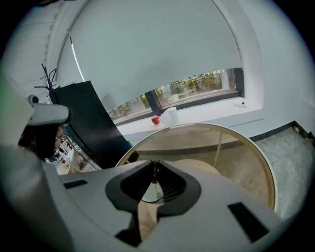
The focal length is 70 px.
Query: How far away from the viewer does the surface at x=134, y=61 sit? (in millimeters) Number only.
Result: 526
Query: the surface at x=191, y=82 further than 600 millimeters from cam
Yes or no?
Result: yes
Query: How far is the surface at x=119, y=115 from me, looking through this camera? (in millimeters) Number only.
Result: 1349
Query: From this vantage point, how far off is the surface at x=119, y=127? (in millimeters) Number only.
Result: 1116
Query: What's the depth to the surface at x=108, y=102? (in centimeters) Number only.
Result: 85.7
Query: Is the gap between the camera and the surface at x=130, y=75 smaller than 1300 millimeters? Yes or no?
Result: yes
